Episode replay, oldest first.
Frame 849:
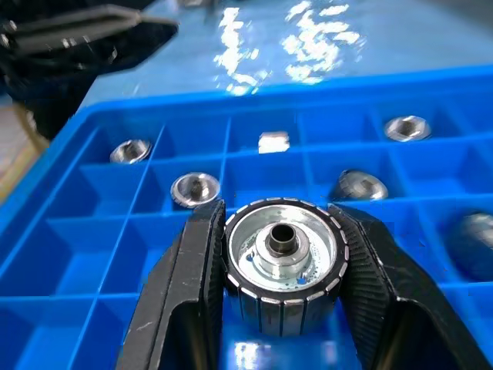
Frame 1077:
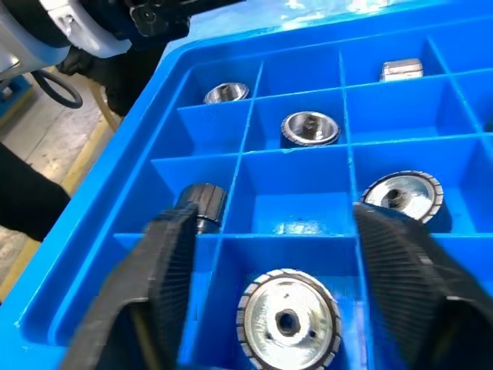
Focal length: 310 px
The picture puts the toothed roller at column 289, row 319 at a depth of 12 centimetres.
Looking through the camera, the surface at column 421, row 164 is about 15 centimetres away.
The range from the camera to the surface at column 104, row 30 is 13 centimetres.
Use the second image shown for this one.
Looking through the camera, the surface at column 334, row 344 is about 11 centimetres away.
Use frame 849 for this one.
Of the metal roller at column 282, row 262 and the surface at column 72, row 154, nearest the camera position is the metal roller at column 282, row 262.
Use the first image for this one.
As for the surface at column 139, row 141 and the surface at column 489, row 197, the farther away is the surface at column 139, row 141.
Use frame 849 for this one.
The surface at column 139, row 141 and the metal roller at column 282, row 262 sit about 18 centimetres from each other.
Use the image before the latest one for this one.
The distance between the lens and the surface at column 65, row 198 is 18 centimetres.
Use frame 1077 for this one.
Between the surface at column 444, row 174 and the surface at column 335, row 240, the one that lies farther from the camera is the surface at column 444, row 174.
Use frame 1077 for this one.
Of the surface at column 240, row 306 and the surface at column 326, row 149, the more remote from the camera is the surface at column 326, row 149.
